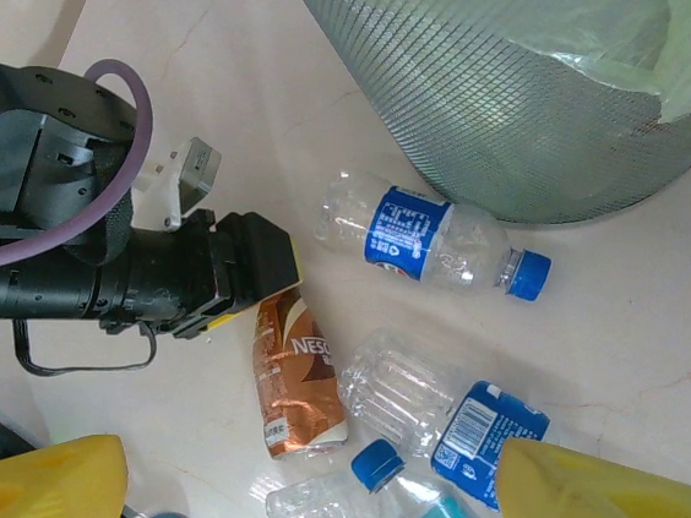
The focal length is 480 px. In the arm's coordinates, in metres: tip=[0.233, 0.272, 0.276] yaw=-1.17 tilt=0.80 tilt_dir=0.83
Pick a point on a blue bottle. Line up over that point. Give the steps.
Blue bottle: pixel (430, 241)
Going straight down, the gripper lands at: (447, 426)
Offset right in the image ≈ -0.004 m
Offset up in the image ≈ 0.111 m
Image right, in the arm's axes = (cos(yaw), sin(yaw)) = (cos(-1.17), sin(-1.17)) = (0.390, -0.921)
Image up, in the arm's axes = (-sin(yaw), cos(yaw)) = (0.921, 0.390)
Move = offset right × image right + offset up × image up = -0.004 × (0.390, -0.921) + 0.111 × (0.921, 0.390) = (0.101, 0.047) m
Target = tip + move = (0.233, 0.272) + (0.101, 0.047) = (0.334, 0.319) m
Distance to move = √(0.101² + 0.047²) = 0.111 m
Already lined up (within 0.02 m)? 0.111 ≥ 0.02, so no
